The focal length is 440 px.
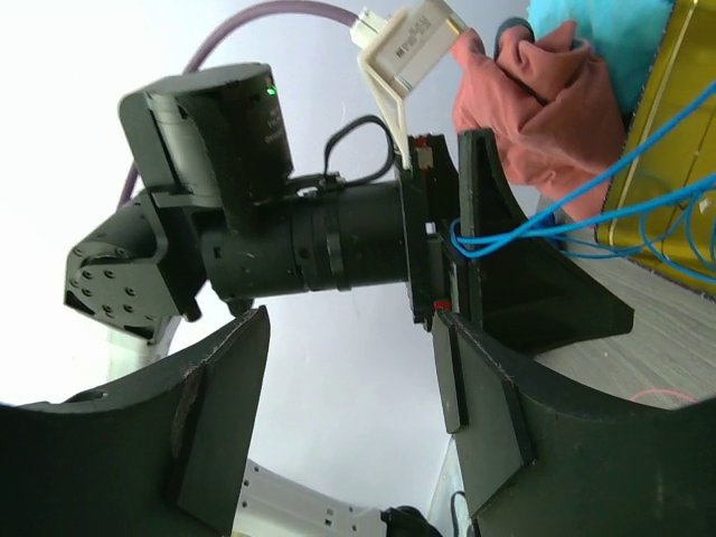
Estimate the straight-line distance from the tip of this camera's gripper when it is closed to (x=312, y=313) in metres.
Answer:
0.598

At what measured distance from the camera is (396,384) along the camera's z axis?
2.508ft

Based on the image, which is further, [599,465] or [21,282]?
[21,282]

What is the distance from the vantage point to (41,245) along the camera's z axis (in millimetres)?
700

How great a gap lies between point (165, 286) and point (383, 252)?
0.113 meters

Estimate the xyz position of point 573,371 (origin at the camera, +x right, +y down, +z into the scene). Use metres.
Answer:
(0.202, 0.098, 0.411)

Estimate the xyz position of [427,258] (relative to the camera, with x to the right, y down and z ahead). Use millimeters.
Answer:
(33, -4, 210)

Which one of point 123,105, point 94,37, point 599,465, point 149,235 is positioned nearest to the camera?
point 599,465

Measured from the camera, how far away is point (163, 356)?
296 millimetres

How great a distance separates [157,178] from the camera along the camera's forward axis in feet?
0.698

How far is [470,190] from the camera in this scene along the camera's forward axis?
170 mm

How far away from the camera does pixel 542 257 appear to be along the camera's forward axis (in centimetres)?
19.0

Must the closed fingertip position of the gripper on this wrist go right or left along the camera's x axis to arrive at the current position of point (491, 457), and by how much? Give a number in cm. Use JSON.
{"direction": "right", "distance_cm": 3.1}

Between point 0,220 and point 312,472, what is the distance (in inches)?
26.85

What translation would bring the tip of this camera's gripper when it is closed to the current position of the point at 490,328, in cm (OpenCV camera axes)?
(6.1, 0.9, 4.6)

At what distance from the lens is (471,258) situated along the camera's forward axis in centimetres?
18.0

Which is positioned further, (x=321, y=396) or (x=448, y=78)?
(x=321, y=396)

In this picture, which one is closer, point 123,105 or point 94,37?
point 123,105

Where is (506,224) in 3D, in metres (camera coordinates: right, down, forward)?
(0.061, -0.018, 0.181)

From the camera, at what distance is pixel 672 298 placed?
0.296m

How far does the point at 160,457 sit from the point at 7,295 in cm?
85.8

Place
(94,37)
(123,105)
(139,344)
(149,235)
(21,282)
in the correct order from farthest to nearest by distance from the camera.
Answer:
(21,282), (94,37), (139,344), (149,235), (123,105)

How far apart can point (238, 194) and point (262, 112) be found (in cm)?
3.8

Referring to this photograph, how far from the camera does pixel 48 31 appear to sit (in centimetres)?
62.2

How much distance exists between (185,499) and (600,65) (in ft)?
1.245

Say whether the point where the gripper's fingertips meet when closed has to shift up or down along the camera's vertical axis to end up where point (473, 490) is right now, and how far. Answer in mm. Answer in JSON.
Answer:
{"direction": "down", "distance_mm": 37}

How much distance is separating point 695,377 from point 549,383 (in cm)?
24.9
